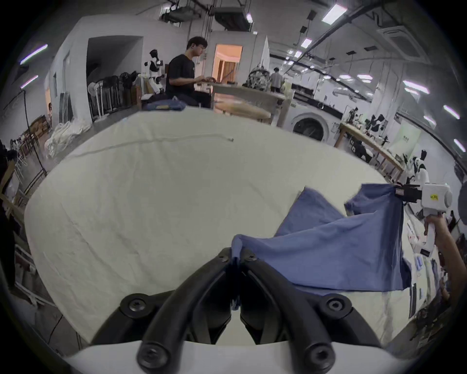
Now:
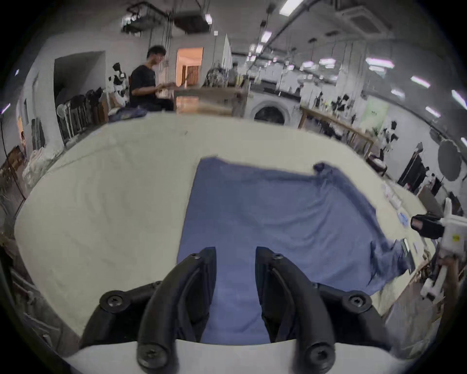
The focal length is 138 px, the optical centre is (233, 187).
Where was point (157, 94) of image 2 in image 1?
[196, 87]
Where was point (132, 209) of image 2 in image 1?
[173, 235]
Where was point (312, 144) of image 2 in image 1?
[352, 170]
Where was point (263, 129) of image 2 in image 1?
[307, 146]
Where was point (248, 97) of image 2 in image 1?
[291, 106]
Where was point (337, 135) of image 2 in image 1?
[368, 155]
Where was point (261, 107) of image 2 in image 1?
[302, 117]
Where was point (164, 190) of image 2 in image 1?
[212, 214]
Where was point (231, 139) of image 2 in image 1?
[279, 155]
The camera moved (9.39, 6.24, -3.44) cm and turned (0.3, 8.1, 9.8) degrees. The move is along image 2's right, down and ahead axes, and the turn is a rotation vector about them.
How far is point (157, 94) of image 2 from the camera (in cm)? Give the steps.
Same point in image 1: (196, 87)
Lens distortion: too large to triangulate
Depth ~ 128.3 cm
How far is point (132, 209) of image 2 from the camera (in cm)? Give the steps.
Same point in image 1: (173, 235)
Lens distortion: too large to triangulate
Depth ~ 25.2 cm
